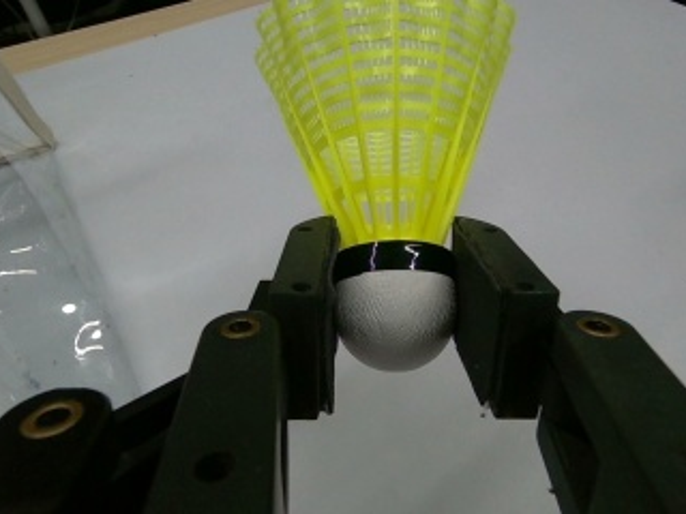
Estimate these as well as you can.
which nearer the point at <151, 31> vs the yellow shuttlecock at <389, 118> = yellow shuttlecock at <389, 118>
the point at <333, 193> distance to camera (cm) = 8.9
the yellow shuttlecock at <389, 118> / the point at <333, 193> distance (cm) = 1.7
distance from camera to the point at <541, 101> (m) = 0.301
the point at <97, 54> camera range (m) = 0.347
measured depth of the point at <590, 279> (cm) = 21.0
